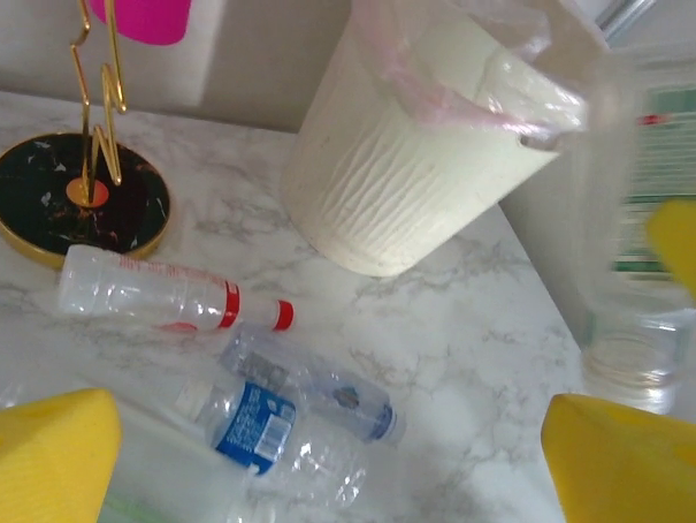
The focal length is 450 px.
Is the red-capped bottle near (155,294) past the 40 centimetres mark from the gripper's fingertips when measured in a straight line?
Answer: no
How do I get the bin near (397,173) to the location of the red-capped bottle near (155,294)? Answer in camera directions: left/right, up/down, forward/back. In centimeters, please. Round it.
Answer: left 20 centimetres, down 11 centimetres, back 4 centimetres
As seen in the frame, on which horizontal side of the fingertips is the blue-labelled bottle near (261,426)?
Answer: left
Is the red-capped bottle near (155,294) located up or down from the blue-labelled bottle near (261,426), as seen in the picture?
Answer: up
